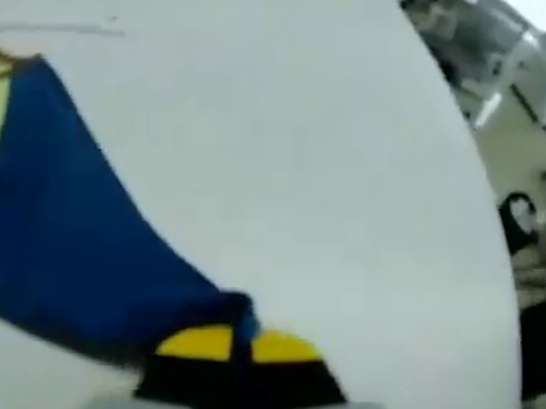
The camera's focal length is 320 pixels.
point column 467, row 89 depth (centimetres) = 221.2
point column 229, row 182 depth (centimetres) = 22.1
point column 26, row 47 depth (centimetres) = 26.2
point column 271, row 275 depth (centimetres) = 19.0
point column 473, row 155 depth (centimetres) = 32.3
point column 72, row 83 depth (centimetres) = 24.3
